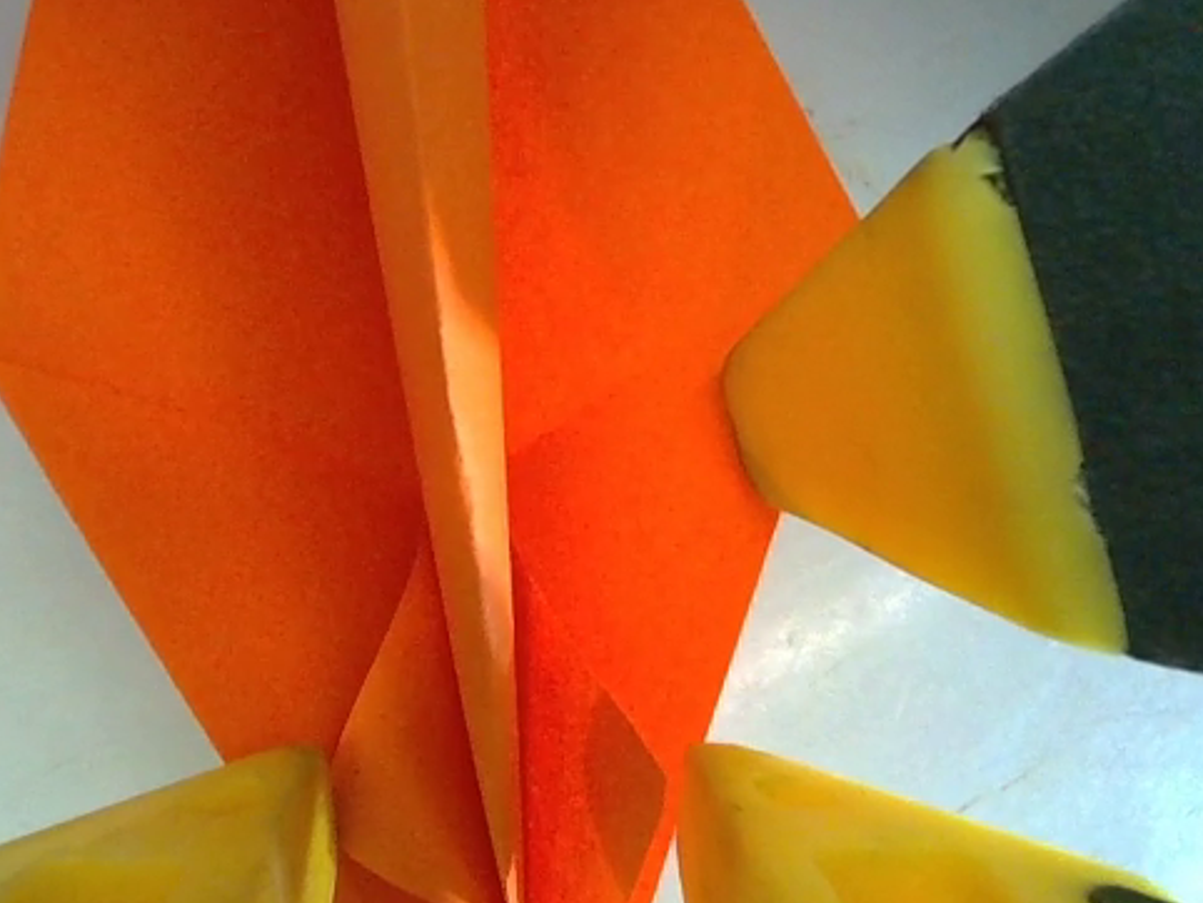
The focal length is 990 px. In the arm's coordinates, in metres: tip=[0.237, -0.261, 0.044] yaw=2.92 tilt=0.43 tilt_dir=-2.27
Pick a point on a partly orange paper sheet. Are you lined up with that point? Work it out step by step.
Partly orange paper sheet: at (375, 420)
Spot straight below the gripper: (502, 786)
Offset right in the picture ≈ -0.010 m
Offset up in the picture ≈ 0.035 m
Picture right, in the arm's axes = (cos(yaw), sin(yaw)) = (cos(2.92), sin(2.92)) = (-0.976, 0.220)
Picture up, in the arm's axes = (-sin(yaw), cos(yaw)) = (-0.220, -0.976)
Move = offset right × picture right + offset up × picture up = -0.010 × (-0.976, 0.220) + 0.035 × (-0.220, -0.976) = (0.002, -0.036) m
Goal = tip + move = (0.237, -0.261) + (0.002, -0.036) = (0.239, -0.297) m
Distance to move = √(0.002² + (-0.036)²) = 0.036 m
Lined up (within 0.02 m)? 0.036 ≥ 0.02, so no
